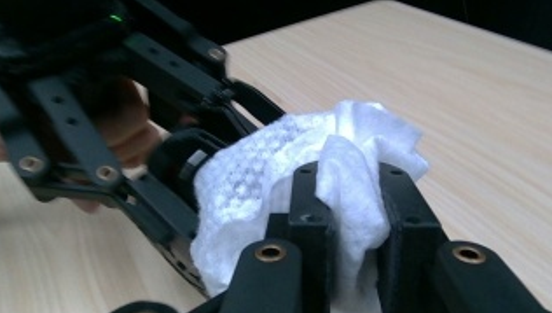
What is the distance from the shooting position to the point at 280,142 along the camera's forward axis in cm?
10.7

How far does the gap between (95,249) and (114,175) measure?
0.160m

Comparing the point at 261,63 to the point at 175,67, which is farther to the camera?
the point at 261,63

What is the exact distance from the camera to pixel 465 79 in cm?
39.3

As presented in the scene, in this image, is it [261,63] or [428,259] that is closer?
[428,259]

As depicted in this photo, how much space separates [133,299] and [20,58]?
15.0 centimetres

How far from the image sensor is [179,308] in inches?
8.71

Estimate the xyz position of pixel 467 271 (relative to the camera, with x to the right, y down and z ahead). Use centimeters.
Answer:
(3.2, 1.9, 6.0)

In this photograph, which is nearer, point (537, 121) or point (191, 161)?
point (191, 161)

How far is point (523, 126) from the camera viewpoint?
1.052 ft

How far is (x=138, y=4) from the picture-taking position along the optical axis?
165 mm

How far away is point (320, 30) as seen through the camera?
21.01 inches

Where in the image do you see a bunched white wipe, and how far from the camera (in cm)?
[324,172], 8.5 cm

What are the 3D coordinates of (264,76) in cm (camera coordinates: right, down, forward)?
(-1.2, -9.2, 44.0)

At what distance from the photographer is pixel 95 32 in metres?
0.152

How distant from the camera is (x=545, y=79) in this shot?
0.380 meters

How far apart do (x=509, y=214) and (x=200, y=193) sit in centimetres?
22.5
